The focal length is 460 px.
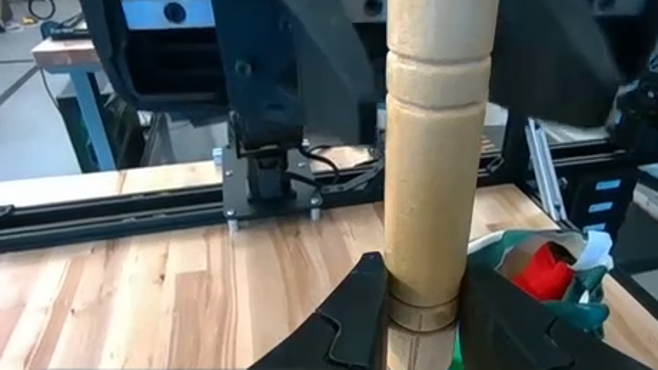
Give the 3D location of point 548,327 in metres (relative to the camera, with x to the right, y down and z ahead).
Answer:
(0.034, 0.022, 0.067)

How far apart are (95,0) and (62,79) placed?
238.3cm

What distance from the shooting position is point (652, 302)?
465mm

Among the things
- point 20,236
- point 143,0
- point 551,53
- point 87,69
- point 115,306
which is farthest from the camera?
point 87,69

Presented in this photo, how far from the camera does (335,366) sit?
2.37 inches

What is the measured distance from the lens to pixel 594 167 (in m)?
0.75

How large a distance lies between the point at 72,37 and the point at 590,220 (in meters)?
2.11

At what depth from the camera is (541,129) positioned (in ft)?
2.10

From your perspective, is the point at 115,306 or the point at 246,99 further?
the point at 115,306

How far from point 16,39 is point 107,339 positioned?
5.66 m

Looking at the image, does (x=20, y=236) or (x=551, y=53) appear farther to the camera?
(x=20, y=236)

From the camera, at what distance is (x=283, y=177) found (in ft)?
2.09

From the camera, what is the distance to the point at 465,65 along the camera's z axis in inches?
2.84

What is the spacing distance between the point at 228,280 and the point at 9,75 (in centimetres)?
486.7

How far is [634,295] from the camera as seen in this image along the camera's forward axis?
0.47 metres

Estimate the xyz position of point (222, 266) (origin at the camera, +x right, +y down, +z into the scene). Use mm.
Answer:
(-123, 96, 555)

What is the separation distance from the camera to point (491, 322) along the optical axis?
74 mm

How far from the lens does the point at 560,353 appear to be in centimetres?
5.9

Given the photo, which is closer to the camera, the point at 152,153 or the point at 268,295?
the point at 268,295

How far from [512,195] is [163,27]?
2.017 feet

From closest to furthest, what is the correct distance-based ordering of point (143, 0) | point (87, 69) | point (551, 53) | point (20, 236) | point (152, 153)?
point (551, 53)
point (143, 0)
point (20, 236)
point (87, 69)
point (152, 153)

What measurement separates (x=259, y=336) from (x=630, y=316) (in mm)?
383

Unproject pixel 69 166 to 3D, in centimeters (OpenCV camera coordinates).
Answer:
(-150.2, -10.4, 286.1)
